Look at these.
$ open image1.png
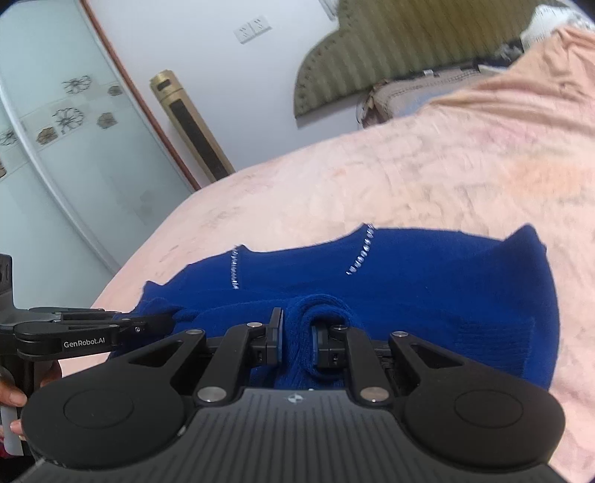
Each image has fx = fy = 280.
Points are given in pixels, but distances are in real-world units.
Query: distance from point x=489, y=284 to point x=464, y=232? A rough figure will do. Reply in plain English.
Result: I get 7 cm.
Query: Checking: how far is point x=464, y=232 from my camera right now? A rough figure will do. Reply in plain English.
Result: Roughly 21 cm.
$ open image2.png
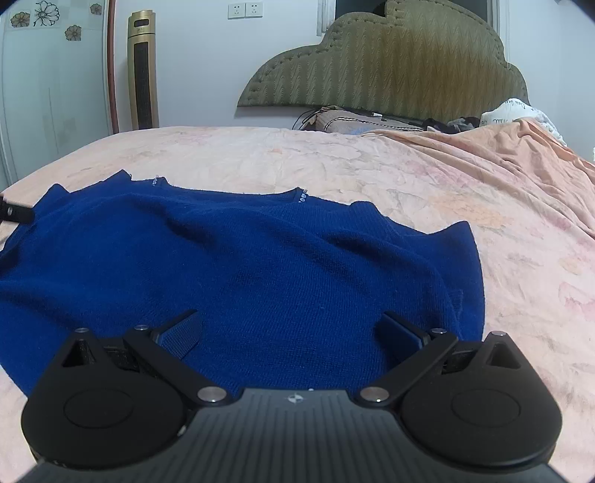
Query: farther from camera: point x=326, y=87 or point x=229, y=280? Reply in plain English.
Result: That would be point x=326, y=87.
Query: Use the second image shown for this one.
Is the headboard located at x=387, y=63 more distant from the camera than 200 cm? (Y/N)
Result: N
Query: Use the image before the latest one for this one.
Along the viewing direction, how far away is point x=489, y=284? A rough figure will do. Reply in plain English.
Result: That's 15 cm.
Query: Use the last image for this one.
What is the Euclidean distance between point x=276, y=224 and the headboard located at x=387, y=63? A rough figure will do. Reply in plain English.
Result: About 138 cm.
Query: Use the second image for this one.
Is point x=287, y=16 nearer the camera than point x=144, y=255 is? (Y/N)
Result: N
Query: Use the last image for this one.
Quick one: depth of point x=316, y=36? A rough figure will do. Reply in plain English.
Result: Roughly 107 cm from the viewpoint.
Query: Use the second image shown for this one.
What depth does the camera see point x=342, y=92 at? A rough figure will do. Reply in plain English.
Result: Maybe 120 cm.
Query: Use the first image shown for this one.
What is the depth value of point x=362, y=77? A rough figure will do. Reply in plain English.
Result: Maybe 109 cm.
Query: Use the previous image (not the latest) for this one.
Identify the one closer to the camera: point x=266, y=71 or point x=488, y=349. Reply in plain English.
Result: Point x=488, y=349 is in front.
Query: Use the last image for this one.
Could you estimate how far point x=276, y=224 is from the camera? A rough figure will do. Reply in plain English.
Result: Estimated at 18 cm.
